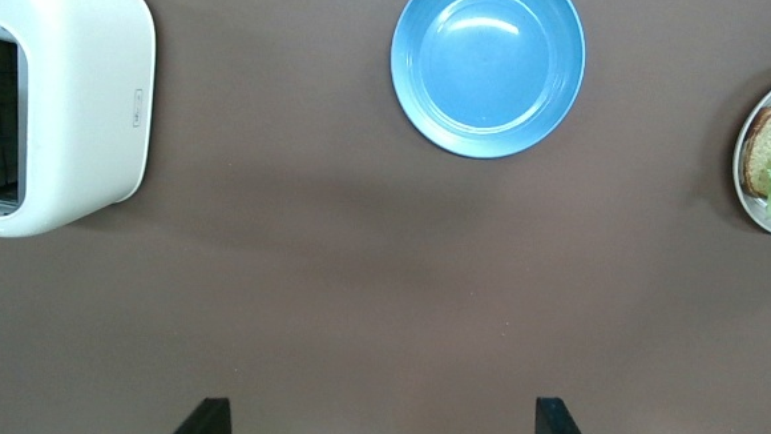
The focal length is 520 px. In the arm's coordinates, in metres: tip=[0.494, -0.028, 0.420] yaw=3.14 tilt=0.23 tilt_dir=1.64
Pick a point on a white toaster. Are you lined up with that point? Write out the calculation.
White toaster: pixel (72, 41)
Going straight down, the gripper lands at: (401, 150)
Error right in the image ~ -0.251 m
Error up in the image ~ 0.120 m
Image right, in the arm's axes = (cos(yaw), sin(yaw)) = (cos(3.14), sin(3.14)) = (-1.000, 0.002)
Image up, in the arm's axes = (-sin(yaw), cos(yaw)) = (-0.002, -1.000)
Move = error right * image right + error up * image up = -0.251 * (-1.000, 0.002) + 0.120 * (-0.002, -1.000) = (0.251, -0.121) m
Goal = tip + move = (0.494, -0.028) + (0.251, -0.121) = (0.745, -0.149) m
Distance to move = sqrt(0.251**2 + (-0.121)**2) = 0.279 m
Lined up (within 0.02 m)? 0.279 >= 0.02, so no
